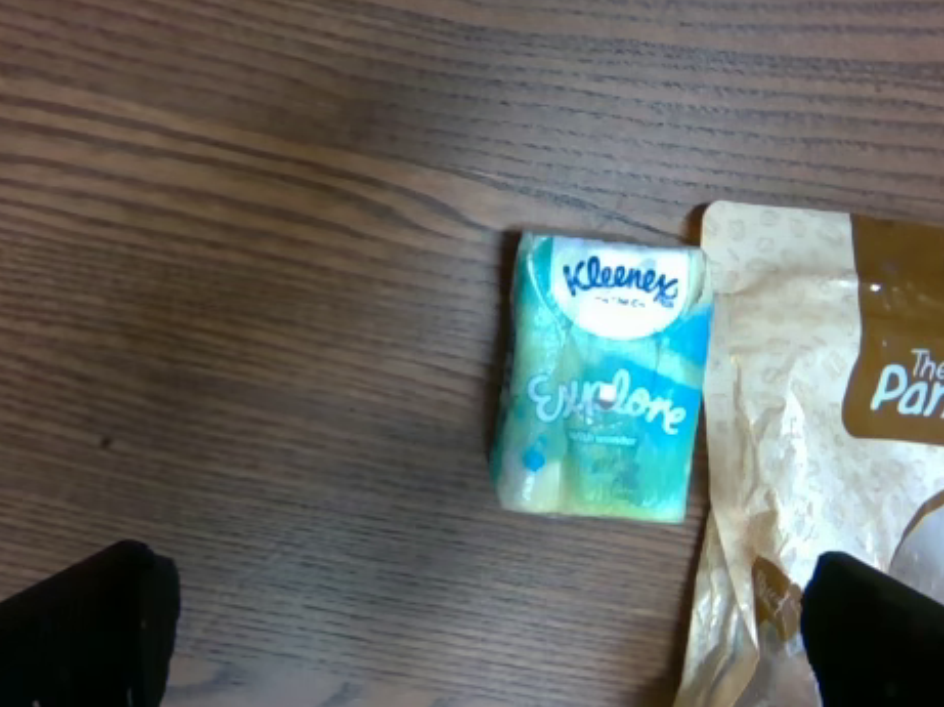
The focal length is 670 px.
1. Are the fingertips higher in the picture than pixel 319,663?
Yes.
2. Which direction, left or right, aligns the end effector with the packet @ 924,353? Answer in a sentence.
The packet @ 924,353 is positioned to the gripper's right.
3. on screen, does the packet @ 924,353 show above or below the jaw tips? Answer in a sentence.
In the picture, the packet @ 924,353 is above the jaw tips.
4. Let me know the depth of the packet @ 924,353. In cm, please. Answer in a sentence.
The image puts the packet @ 924,353 at a depth of 18.3 cm.
